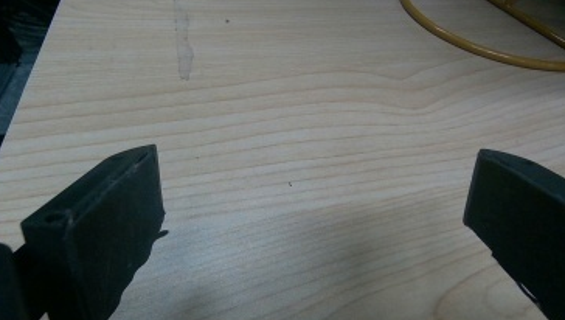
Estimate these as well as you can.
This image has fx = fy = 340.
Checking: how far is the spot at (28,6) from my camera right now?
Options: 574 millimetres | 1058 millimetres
1058 millimetres
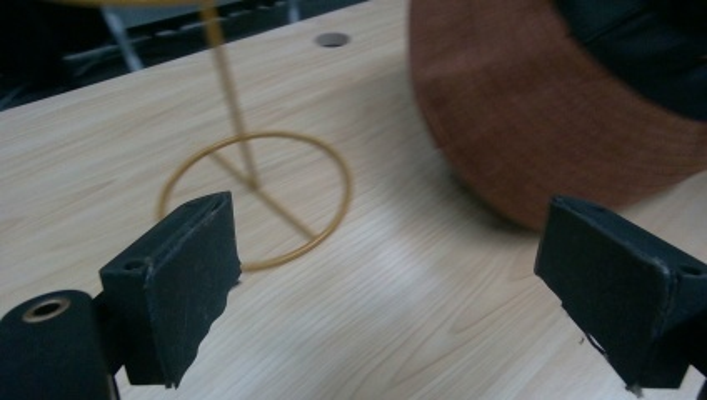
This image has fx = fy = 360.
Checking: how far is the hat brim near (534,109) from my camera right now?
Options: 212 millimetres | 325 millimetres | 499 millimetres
212 millimetres
